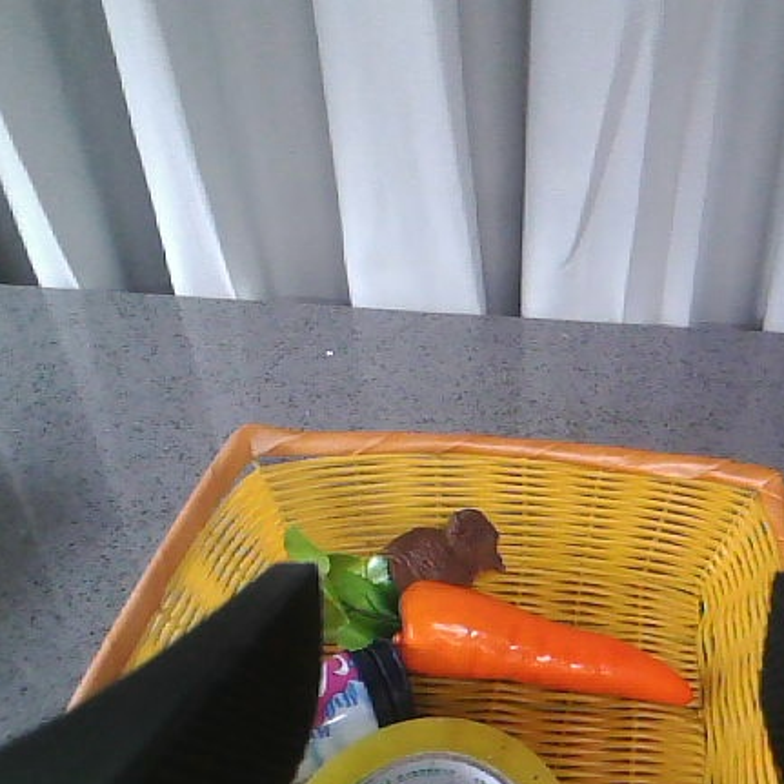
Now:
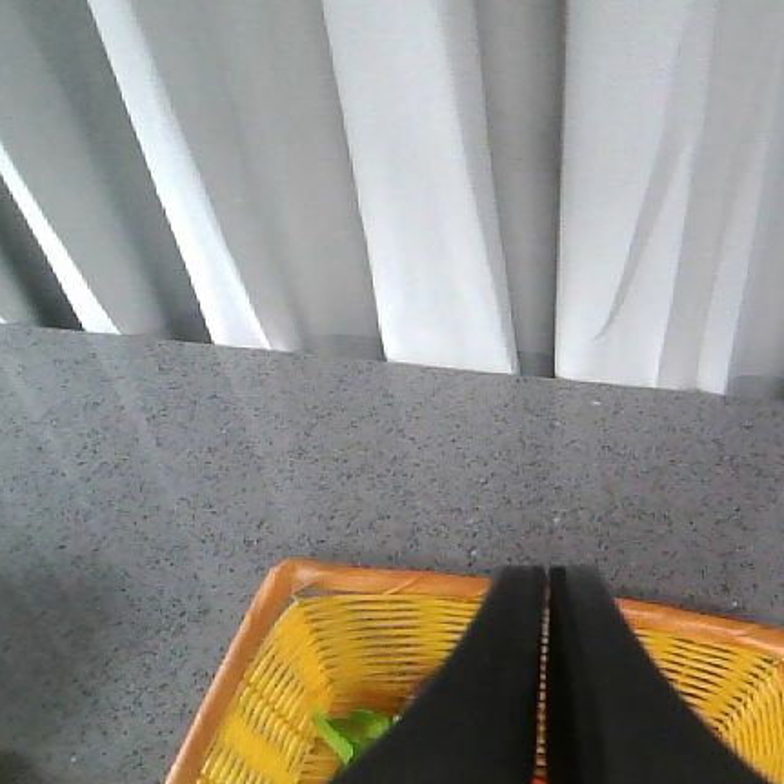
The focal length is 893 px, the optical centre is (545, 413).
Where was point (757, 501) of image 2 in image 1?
[729, 406]
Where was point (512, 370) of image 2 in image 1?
[479, 310]
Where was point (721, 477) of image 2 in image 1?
[692, 389]
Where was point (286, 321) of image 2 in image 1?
[254, 270]
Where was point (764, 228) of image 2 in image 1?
[720, 137]
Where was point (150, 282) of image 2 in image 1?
[113, 238]
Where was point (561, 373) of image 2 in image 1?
[528, 312]
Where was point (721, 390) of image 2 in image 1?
[685, 322]
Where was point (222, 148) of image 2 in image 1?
[198, 67]
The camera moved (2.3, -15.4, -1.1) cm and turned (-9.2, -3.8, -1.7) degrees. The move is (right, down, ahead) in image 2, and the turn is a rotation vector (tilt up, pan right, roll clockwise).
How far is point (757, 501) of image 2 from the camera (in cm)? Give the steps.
Same point in image 1: (729, 406)
Lens distortion: small
With the camera's turn undone = (729, 406) rotated by (9.2, 3.8, 1.7) degrees = (797, 266)
Shift in y = 266 - 501 = -235 px
Pixels from centre = 266 - 413 = -147 px
Depth = (focal length × move down - pixels from centre × move ahead) / shift = (893 × (-15.4) - (-147) × (-1.1)) / (-235) = (-13752.2 - 161.7) / (-235) = -13913.9 / (-235) = 59.2 cm
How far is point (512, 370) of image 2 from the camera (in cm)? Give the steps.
Same point in image 1: (479, 310)
Lens distortion: small
With the camera's turn undone = (479, 310) rotated by (9.2, 3.8, 1.7) degrees = (543, 160)
Shift in y = 160 - 370 = -210 px
Pixels from centre = 160 - 413 = -253 px
Depth = (focal length × move down - pixels from centre × move ahead) / shift = (893 × (-15.4) - (-253) × (-1.1)) / (-210) = (-13752.2 - 278.3) / (-210) = -14030.5 / (-210) = 66.8 cm
